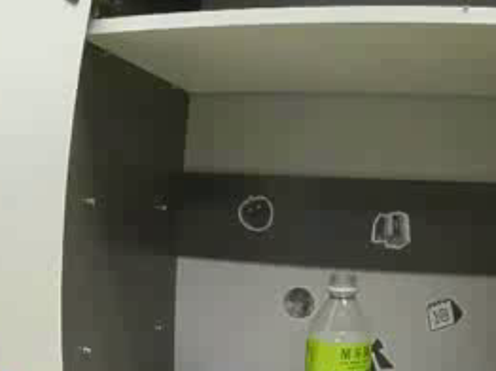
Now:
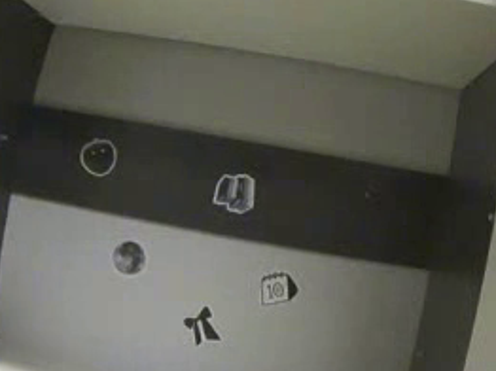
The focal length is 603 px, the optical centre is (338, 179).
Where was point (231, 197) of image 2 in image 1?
[388, 235]
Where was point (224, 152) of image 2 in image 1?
[373, 192]
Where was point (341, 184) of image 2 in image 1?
[491, 208]
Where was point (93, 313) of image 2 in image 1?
[269, 357]
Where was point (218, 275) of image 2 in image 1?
[385, 308]
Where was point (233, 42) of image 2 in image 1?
[365, 87]
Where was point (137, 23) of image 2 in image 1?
[270, 82]
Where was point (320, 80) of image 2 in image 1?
[454, 112]
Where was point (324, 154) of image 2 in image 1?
[471, 182]
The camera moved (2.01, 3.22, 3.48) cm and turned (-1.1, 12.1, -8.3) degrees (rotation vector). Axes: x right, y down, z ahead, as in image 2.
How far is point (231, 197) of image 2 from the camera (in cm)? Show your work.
Match in image 1: (388, 235)
Lens distortion: too large to triangulate
Depth ~ 64.3 cm
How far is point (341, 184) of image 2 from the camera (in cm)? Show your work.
Match in image 1: (491, 208)
Lens distortion: too large to triangulate
Depth ~ 65.1 cm
